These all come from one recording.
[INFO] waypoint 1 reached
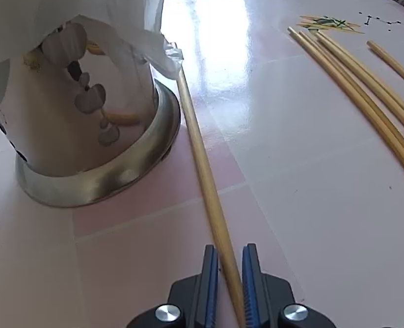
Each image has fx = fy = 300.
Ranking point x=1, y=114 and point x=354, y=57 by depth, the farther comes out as point x=354, y=57.
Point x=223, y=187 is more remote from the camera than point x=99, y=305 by 34 millimeters.
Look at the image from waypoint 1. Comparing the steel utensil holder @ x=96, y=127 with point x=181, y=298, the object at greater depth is the steel utensil holder @ x=96, y=127.
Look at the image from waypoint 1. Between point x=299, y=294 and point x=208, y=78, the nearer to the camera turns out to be point x=299, y=294.
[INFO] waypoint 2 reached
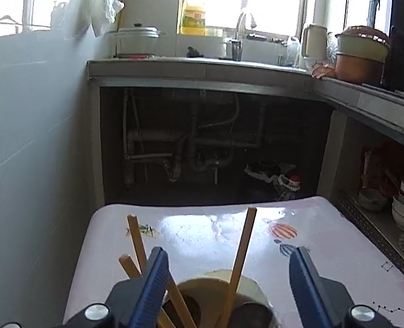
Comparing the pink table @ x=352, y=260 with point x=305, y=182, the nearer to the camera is the pink table @ x=352, y=260.
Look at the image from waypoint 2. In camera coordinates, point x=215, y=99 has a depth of 1319 millimeters.
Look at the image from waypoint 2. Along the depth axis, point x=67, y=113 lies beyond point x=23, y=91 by 312 millimeters.
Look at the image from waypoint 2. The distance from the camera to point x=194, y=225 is 625 millimeters.
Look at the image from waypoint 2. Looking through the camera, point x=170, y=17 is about 1580 millimeters away.
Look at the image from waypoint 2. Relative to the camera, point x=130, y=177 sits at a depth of 1810 millimeters.
